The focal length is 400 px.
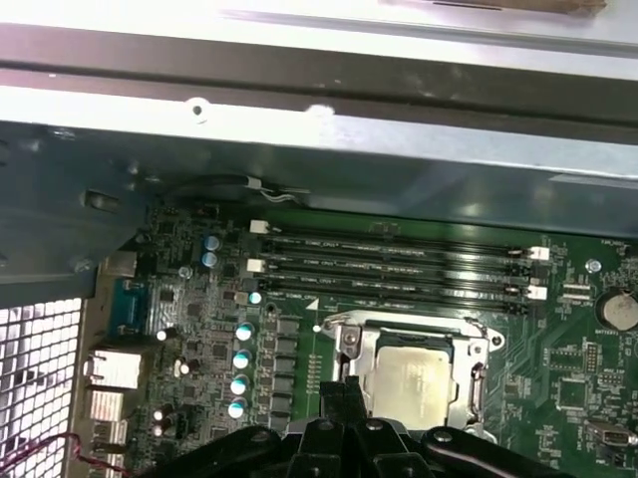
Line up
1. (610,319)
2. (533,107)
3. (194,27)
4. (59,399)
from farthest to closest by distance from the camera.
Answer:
(194,27) → (610,319) → (59,399) → (533,107)

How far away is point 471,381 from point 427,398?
0.026 meters

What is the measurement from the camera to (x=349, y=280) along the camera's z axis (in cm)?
21.9

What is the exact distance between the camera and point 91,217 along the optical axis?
138 millimetres

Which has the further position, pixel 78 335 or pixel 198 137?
pixel 78 335

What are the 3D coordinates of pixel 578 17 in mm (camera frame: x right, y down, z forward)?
(168, -145, 251)

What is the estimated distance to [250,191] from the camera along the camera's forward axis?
0.641 feet

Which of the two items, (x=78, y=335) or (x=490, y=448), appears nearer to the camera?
(x=490, y=448)

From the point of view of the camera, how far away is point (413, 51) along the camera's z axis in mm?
253

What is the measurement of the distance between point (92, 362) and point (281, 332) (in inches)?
3.64

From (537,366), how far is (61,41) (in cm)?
24.8

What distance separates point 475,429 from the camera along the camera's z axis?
21.0 cm

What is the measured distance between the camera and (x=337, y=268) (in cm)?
21.9

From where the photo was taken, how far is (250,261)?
7.94 inches

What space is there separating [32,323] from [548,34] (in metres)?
0.324

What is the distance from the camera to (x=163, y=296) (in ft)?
0.717

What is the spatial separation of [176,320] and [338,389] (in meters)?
0.114

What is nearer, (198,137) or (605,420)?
(198,137)

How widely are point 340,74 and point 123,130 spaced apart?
42 millimetres

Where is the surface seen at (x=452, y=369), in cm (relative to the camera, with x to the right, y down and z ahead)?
(7.2, 6.8, 21.1)

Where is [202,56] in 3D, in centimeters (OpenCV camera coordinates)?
(-2.1, -3.5, 7.3)

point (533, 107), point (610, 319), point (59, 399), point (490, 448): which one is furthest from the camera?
point (610, 319)

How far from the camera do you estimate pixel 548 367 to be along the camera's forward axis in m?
0.218
